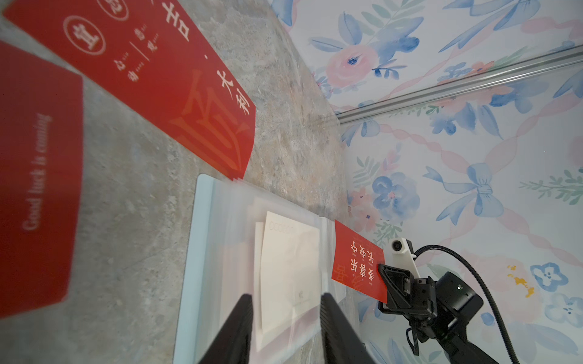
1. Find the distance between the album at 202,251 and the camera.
142 mm.
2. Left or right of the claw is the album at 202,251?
Left.
